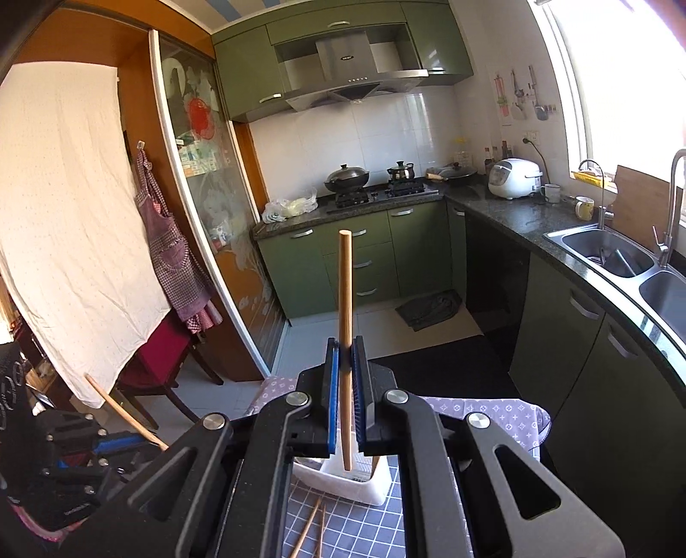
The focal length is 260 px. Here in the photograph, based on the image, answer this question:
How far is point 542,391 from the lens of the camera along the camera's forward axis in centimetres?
75.9

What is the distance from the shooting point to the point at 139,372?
3.778 ft

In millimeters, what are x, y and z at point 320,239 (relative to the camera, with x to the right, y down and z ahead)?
(-131, -282, 1694)

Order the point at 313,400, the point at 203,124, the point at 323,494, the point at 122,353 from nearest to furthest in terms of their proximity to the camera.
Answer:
1. the point at 313,400
2. the point at 323,494
3. the point at 122,353
4. the point at 203,124

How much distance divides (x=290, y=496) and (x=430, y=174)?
67.73 inches

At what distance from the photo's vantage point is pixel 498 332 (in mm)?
1193

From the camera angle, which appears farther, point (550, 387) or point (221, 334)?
point (221, 334)

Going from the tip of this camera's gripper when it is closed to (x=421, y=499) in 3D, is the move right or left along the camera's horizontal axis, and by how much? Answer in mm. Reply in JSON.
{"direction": "right", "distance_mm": 17}

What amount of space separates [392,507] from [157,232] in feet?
4.390

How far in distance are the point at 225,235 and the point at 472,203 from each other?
53.22 inches

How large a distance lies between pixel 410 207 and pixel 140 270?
1.566 meters

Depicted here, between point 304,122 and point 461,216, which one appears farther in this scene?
point 304,122

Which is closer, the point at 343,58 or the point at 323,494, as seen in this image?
the point at 323,494

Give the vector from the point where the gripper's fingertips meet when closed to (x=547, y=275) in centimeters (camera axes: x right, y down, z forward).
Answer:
(68.7, -6.2, 55.1)

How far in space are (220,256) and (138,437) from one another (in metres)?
1.264

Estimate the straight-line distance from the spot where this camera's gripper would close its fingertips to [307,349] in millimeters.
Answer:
1718

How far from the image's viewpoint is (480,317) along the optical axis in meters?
1.423

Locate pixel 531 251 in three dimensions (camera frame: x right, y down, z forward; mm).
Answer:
(675, -112, 751)

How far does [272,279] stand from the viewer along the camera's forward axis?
1.836 meters

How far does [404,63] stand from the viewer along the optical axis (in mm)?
1459

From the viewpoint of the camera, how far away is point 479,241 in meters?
1.212

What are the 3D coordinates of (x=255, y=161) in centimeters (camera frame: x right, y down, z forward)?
(-68.7, -98.4, 190.1)

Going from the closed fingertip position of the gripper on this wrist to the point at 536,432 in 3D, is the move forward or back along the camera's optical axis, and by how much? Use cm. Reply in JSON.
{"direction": "forward", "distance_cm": 18.1}

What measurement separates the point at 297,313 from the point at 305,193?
958mm

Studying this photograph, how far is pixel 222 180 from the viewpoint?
138.0cm

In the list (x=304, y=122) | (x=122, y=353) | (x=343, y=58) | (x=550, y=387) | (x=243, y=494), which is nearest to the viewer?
(x=243, y=494)

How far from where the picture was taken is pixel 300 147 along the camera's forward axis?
6.205 ft
